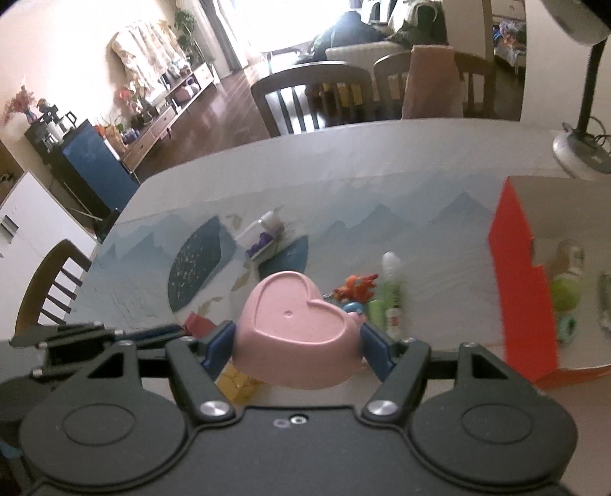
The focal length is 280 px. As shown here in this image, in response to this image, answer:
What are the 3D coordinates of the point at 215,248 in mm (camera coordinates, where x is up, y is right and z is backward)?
(30, -124, -435)

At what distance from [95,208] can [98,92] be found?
3.698 feet

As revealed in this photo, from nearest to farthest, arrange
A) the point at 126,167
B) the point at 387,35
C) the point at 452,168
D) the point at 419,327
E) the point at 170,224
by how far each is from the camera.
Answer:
the point at 419,327
the point at 452,168
the point at 170,224
the point at 387,35
the point at 126,167

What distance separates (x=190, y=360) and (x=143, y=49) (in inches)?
129.42

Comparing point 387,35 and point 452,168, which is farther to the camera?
point 387,35

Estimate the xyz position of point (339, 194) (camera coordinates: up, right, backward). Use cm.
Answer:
(10.8, 6.4, -41.9)

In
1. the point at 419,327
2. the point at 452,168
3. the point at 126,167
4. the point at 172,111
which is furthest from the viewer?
the point at 172,111

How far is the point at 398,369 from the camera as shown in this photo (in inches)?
2.96

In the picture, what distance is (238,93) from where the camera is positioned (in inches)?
111.96

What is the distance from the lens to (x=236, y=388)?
0.924 ft

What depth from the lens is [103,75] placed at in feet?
5.63

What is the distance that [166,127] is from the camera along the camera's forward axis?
7.512ft

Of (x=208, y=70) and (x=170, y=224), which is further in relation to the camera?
(x=208, y=70)

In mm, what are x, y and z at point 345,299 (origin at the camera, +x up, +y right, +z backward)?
(-35, 55, -315)

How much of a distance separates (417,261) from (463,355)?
265 millimetres

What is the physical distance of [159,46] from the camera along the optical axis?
7.022 feet

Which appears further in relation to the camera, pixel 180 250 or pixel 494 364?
pixel 180 250

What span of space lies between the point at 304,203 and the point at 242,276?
0.15 meters

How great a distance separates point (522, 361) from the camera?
0.19 meters

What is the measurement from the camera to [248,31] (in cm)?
283.2

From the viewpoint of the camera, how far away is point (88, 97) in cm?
163.3

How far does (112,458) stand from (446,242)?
36.9cm

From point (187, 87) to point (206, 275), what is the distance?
9.989ft
